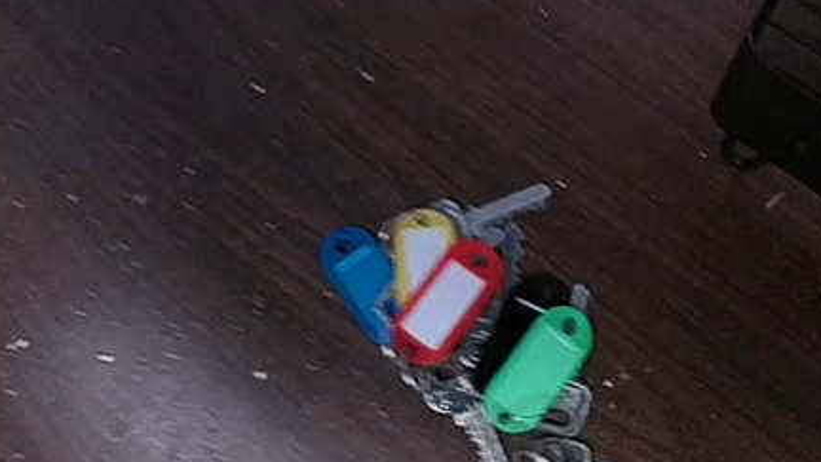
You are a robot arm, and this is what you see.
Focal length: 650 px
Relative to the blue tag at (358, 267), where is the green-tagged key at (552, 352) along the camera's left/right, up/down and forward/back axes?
right: 69 millimeters, down: 26 millimeters, back: 20 millimeters
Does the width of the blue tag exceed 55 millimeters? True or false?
false
